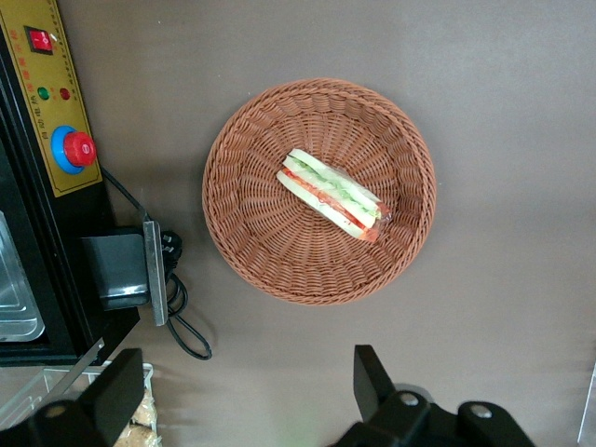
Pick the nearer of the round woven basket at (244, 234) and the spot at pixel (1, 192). the spot at pixel (1, 192)
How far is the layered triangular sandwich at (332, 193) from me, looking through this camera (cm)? around 41.4 cm
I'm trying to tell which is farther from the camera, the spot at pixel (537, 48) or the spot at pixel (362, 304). the spot at pixel (362, 304)
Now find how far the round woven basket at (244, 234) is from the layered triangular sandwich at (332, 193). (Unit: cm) around 16.0 cm
